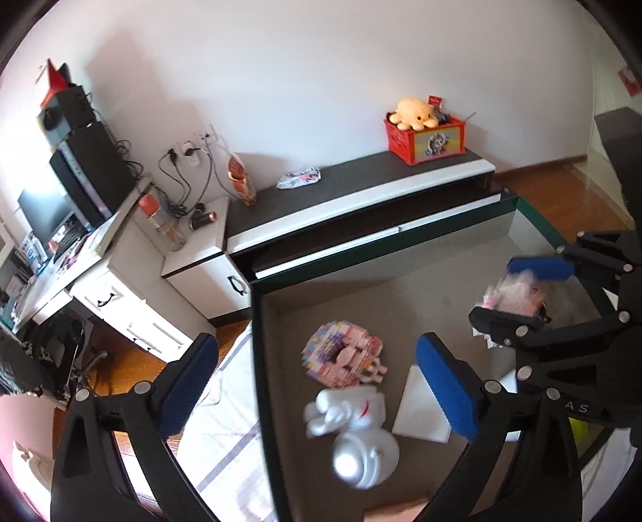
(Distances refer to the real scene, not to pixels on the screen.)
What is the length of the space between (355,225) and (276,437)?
83.7 cm

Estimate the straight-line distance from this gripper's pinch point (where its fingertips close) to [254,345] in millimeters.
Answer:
56

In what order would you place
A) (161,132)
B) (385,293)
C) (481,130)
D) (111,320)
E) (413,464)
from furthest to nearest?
(481,130)
(161,132)
(111,320)
(385,293)
(413,464)

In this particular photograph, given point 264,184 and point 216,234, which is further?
point 264,184

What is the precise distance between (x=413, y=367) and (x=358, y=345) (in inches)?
1.71

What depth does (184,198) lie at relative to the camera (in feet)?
3.395

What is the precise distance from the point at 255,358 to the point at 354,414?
7.4 centimetres

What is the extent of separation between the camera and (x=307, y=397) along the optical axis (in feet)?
0.571

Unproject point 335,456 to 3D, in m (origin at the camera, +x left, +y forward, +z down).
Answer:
(-0.012, 0.111, 0.111)

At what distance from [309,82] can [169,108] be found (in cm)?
59.8

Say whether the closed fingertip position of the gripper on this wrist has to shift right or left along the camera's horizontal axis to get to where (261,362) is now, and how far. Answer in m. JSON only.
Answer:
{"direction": "left", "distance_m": 0.037}

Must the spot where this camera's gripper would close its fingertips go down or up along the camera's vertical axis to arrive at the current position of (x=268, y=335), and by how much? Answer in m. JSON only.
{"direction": "down", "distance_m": 0.022}

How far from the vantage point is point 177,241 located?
2.930ft

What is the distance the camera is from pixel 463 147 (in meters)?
0.912

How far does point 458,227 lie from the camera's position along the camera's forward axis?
0.651 feet

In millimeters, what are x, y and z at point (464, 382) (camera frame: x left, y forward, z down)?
(-52, 67, 41)

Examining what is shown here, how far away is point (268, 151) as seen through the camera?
1001 mm

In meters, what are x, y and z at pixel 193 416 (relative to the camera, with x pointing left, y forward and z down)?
(0.117, 0.184, 0.146)

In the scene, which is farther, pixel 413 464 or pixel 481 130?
pixel 481 130

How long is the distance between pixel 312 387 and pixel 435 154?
3.563 ft

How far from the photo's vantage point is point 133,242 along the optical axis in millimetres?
725

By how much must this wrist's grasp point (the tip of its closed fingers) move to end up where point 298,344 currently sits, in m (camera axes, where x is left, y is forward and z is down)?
(0.014, 0.077, 0.035)

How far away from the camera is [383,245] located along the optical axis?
0.197m

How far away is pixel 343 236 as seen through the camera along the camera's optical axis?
89.6cm

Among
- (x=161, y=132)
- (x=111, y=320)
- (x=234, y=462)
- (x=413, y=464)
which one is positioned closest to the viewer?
(x=413, y=464)

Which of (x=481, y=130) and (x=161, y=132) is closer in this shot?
(x=161, y=132)

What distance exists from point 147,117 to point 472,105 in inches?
63.93
